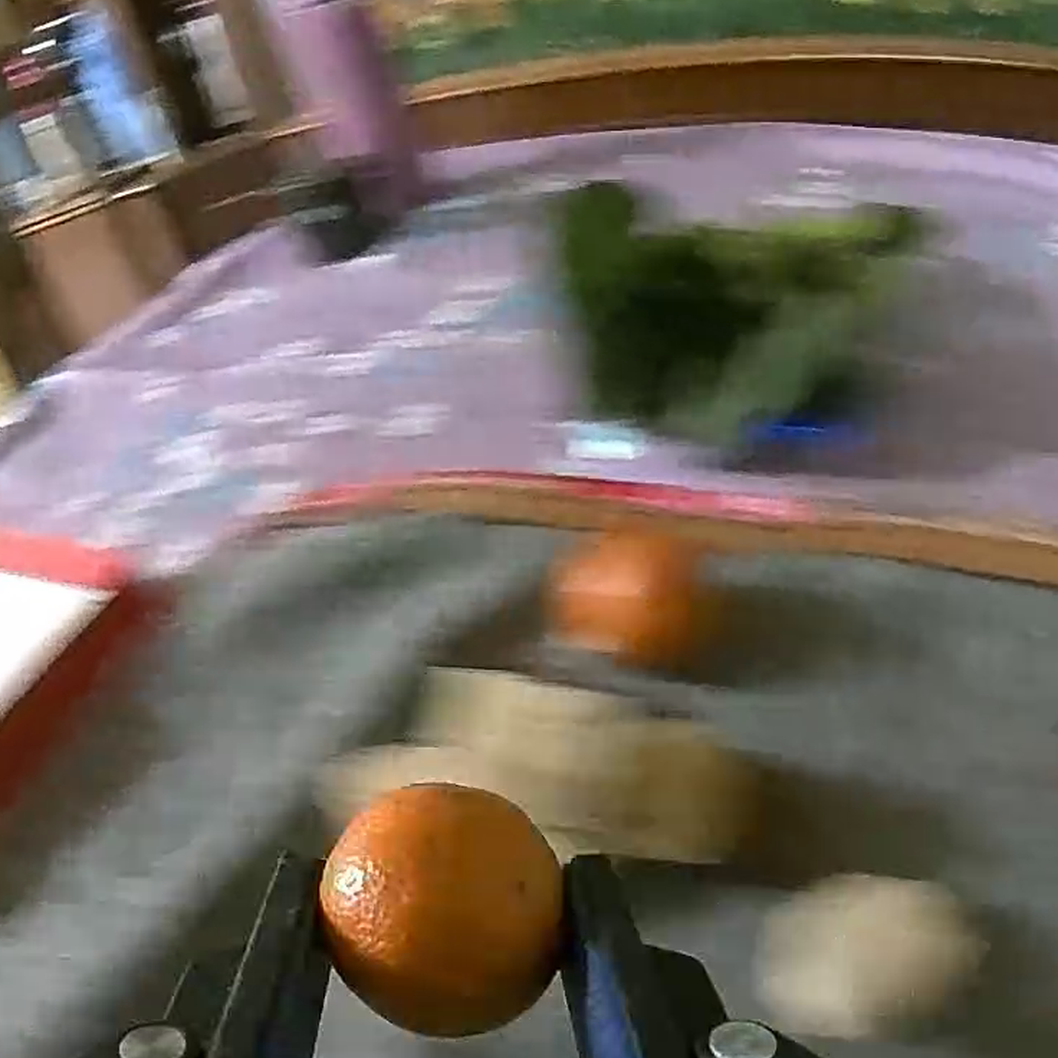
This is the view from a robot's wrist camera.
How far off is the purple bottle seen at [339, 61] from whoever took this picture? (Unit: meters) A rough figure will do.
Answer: 0.51
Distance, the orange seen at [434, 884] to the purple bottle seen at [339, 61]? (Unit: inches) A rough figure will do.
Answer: 24
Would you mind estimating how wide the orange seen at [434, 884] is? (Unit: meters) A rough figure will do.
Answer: 0.03
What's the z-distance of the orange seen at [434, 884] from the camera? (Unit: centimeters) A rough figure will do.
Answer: 10
